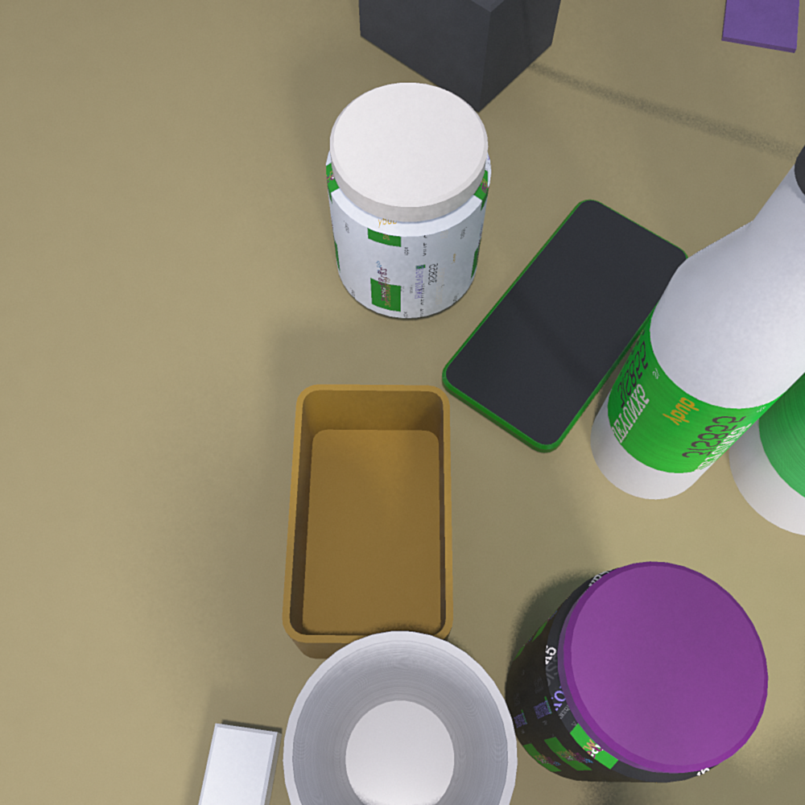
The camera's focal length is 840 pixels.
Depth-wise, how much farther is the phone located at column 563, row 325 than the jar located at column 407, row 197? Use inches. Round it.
Approximately 3 in.
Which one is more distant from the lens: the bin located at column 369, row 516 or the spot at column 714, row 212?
The spot at column 714, row 212.
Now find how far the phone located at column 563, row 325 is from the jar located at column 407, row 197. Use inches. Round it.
Approximately 5 in.
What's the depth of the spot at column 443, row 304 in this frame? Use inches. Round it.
Approximately 18 in.
